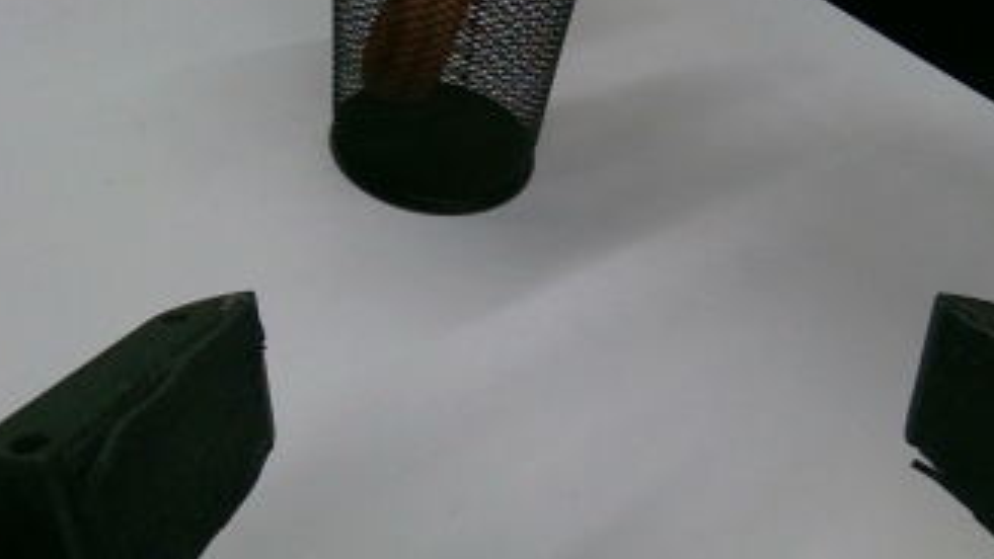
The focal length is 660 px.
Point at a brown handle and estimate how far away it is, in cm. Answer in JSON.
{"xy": [421, 22], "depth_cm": 19.7}
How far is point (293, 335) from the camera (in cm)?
20.0
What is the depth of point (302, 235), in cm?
22.7
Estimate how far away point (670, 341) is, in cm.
23.4
